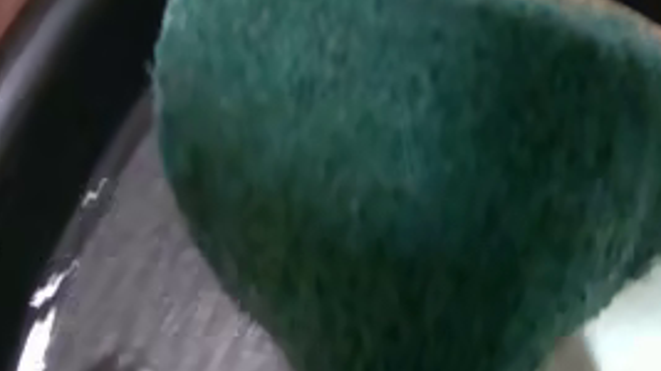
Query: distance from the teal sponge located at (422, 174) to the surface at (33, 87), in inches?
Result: 3.1 in
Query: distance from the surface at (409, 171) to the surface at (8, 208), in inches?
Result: 3.4 in
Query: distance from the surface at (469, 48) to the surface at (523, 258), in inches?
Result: 0.7 in
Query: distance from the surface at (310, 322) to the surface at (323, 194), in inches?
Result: 0.5 in
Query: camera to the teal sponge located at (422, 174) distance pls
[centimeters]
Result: About 6.7 cm.
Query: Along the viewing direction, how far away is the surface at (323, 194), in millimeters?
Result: 70 mm, roughly.
